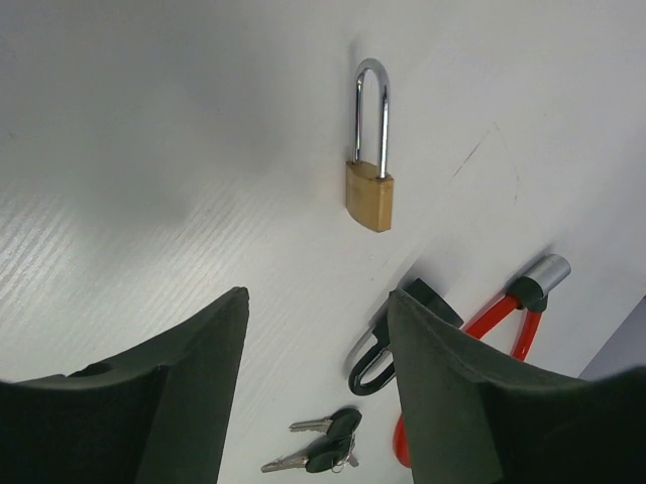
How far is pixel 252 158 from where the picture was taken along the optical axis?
6.50 inches

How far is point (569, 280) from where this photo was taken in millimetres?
417

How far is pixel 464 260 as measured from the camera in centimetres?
28.9

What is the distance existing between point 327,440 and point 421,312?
22.0 centimetres

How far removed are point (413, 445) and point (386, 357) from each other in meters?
0.180

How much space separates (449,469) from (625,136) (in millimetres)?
377

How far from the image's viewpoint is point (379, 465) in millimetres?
369

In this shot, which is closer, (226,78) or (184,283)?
(226,78)

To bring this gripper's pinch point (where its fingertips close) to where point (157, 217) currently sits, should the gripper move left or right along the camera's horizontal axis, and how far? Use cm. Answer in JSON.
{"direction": "left", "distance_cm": 6.2}

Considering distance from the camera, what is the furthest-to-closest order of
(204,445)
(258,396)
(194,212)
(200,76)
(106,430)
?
(258,396)
(194,212)
(200,76)
(204,445)
(106,430)

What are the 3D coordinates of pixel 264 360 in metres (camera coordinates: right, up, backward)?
(-0.034, -0.064, -0.223)

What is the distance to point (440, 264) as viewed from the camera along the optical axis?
0.898 feet

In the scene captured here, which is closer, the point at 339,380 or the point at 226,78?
the point at 226,78

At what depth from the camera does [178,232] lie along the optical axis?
162 millimetres

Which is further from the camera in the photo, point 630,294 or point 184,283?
point 630,294

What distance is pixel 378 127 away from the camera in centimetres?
19.3

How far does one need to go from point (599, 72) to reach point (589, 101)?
0.020 metres

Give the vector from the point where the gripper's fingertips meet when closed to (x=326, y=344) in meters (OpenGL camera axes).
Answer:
(0.005, -0.042, -0.097)

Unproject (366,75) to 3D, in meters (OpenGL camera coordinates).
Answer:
(0.019, 0.078, -0.176)

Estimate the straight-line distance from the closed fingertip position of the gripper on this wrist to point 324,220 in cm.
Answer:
6.1

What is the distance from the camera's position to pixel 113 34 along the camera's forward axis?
0.400 feet

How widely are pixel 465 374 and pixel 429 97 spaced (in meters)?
0.166

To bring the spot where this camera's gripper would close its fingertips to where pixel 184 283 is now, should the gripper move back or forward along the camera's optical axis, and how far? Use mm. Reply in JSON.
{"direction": "forward", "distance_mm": 25}

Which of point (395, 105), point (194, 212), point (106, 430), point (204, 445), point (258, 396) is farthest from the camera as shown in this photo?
point (258, 396)

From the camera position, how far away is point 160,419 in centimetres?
7.1

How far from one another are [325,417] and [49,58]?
0.259 meters

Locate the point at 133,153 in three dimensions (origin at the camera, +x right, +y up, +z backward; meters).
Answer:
(-0.069, 0.034, -0.140)
